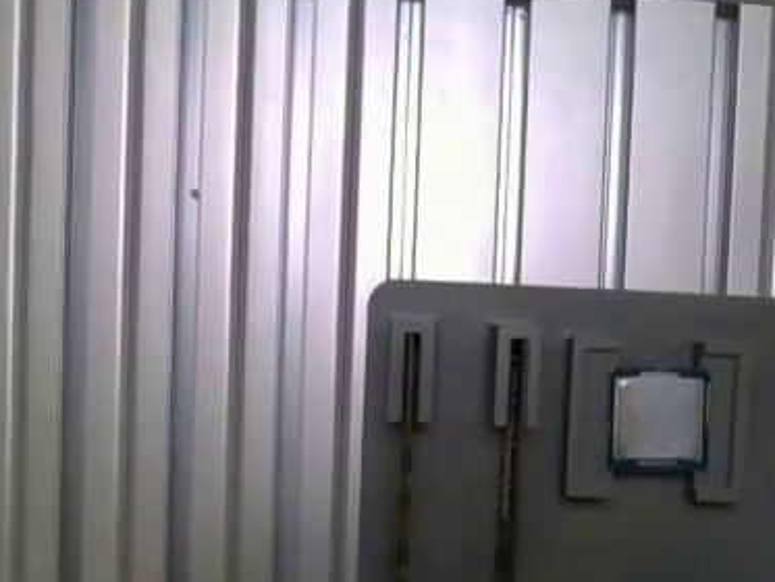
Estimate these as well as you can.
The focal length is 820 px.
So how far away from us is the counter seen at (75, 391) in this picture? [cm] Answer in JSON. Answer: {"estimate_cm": 30.2}
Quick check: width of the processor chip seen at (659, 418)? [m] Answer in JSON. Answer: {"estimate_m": 0.033}
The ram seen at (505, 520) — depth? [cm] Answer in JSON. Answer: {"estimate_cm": 29.8}
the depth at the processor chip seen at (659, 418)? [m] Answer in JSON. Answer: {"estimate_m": 0.289}
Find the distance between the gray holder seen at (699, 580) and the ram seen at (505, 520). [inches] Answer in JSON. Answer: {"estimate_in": 3.0}
